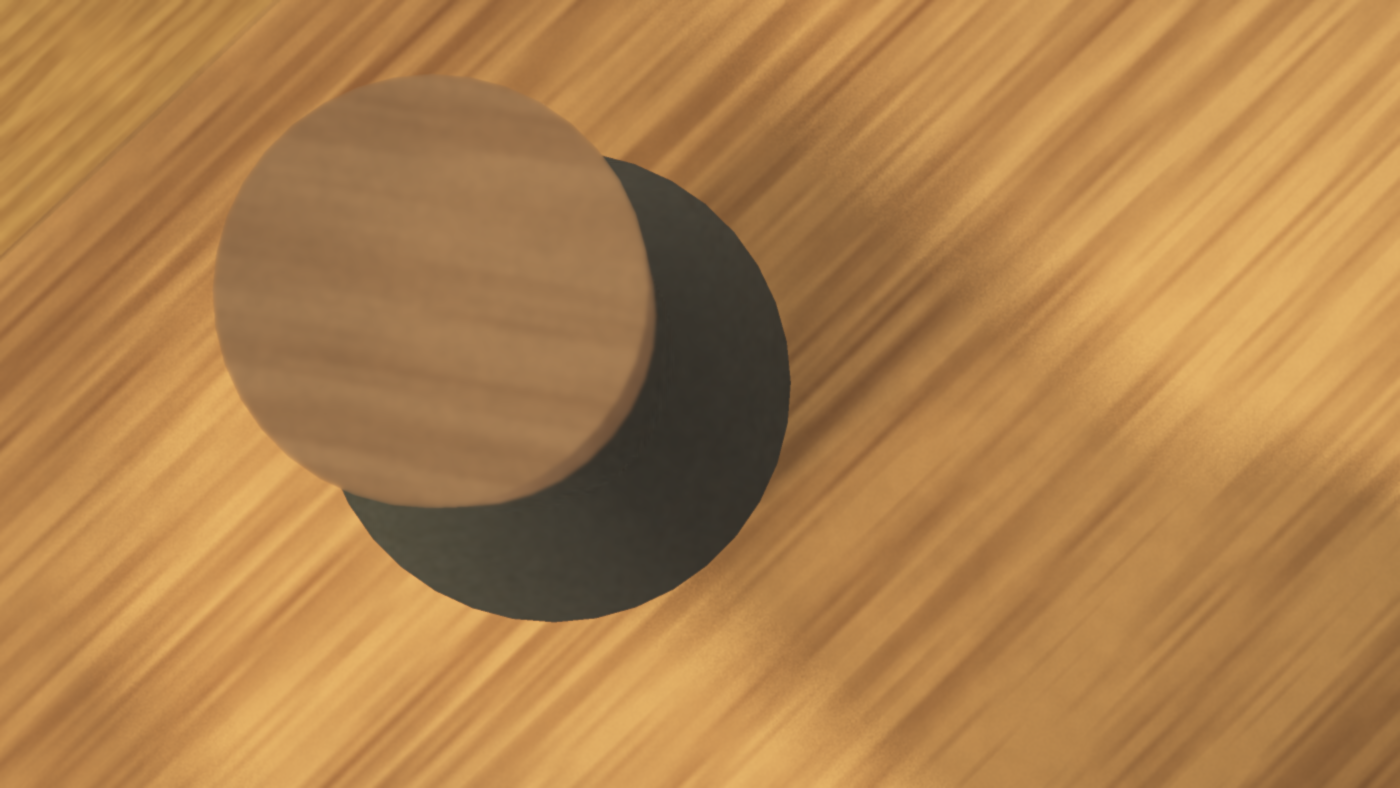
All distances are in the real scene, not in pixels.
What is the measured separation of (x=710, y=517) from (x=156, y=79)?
1049 millimetres

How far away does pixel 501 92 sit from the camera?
0.11 m

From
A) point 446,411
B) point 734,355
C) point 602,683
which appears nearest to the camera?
point 446,411

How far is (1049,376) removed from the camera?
34.2 centimetres

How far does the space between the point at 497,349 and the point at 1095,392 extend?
0.824 feet

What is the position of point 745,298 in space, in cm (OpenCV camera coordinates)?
(0.5, -1.1, 19.2)

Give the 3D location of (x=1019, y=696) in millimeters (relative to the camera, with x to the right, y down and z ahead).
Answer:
(67, 64, 337)

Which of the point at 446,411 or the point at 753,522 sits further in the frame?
the point at 753,522

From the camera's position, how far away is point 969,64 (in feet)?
1.14

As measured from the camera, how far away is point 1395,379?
342 millimetres

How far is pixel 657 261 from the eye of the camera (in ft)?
0.56

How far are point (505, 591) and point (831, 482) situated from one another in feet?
0.52

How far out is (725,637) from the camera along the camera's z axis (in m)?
0.34

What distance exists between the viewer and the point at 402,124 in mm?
111

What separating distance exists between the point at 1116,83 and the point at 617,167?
18.2 cm

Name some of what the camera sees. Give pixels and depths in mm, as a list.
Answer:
- bottle (503, 347): 110 mm

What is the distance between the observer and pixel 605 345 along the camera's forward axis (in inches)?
4.34

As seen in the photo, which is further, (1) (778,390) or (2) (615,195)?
(1) (778,390)
